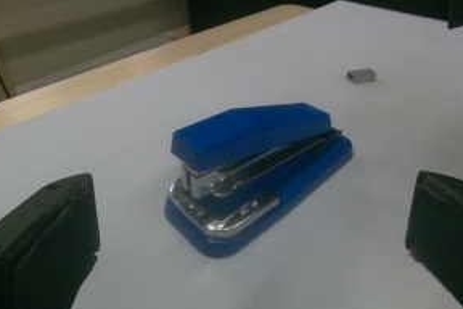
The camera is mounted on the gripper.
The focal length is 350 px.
As the crow flies, the blue stapler at (232, 192) to the small grey staple block at (360, 76) is 21.1 cm.
Of the blue stapler and the small grey staple block, nearest the camera position is the blue stapler.
Based on the photo, the length of the blue stapler is estimated at 11.6 cm.
